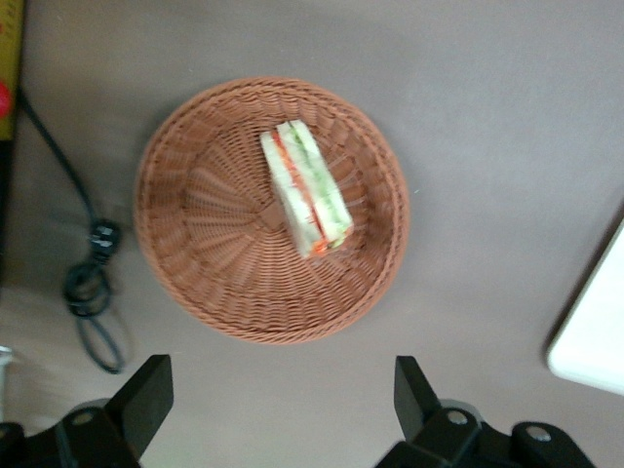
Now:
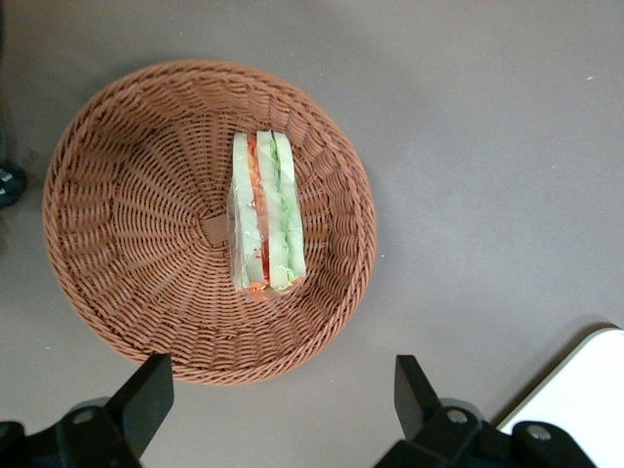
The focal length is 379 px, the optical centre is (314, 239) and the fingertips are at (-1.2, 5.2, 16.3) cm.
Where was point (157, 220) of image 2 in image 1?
[223, 226]
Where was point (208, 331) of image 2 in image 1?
[293, 300]
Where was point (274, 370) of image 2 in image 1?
[355, 313]
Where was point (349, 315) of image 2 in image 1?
[402, 249]
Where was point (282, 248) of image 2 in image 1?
[327, 210]
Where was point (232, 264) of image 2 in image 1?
[294, 239]
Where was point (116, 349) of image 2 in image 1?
[228, 334]
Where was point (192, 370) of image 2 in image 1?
[292, 333]
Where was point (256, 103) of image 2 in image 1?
[268, 103]
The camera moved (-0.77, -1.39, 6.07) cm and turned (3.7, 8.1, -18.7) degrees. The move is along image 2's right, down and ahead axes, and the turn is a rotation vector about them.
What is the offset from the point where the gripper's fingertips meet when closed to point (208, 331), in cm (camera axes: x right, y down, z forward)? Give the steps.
In image 1: (293, 300)
Lens distortion: small
Without the rotation = (293, 300) rotated by (-3.7, -8.1, 18.7) degrees = (216, 307)
Disparity in y = 307 − 331 = -24 px
Pixels from centre = 307 − 239 = 68 px
Depth = (focal length × move down − pixels from centre × move ahead) ÷ disparity = (379 × (-1.39) − 68 × 6.07) ÷ (-24) = (-526.81 − 412.76) ÷ (-24) = -939.57 ÷ (-24) = 39.1 cm
Right of the camera = (x − centre x) × depth ÷ focal length = (208 − 314) × 39.1 ÷ 379 = -10.9 cm
Down from the camera = (y − centre y) × depth ÷ focal length = (331 − 239) × 39.1 ÷ 379 = 9.5 cm
Offset = (right, down, depth) − fingertips = (-10.9, 9.5, 39.1) − (-1.2, 5.2, 16.3) = (-9.7, 4.3, 22.8) cm
If I closed now, would that point be between the fingertips? no
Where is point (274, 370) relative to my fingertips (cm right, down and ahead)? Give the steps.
In image 1: (355, 313)
Lens distortion: small
Without the rotation = (355, 313) rotated by (-3.7, -8.1, 18.7) degrees = (272, 339)
Disparity in y = 339 − 370 = -31 px
Pixels from centre = 339 − 239 = 100 px
Depth = (focal length × move down − pixels from centre × move ahead) ÷ disparity = (379 × (-1.39) − 100 × 6.07) ÷ (-31) = (-526.81 − 607) ÷ (-31) = -1133.81 ÷ (-31) = 36.6 cm
Right of the camera = (x − centre x) × depth ÷ focal length = (274 − 314) × 36.6 ÷ 379 = -3.9 cm
Down from the camera = (y − centre y) × depth ÷ focal length = (370 − 239) × 36.6 ÷ 379 = 12.7 cm
Offset = (right, down, depth) − fingertips = (-3.9, 12.7, 36.6) − (-1.2, 5.2, 16.3) = (-2.7, 7.5, 20.3) cm
If I closed now, would that point be between the fingertips? no
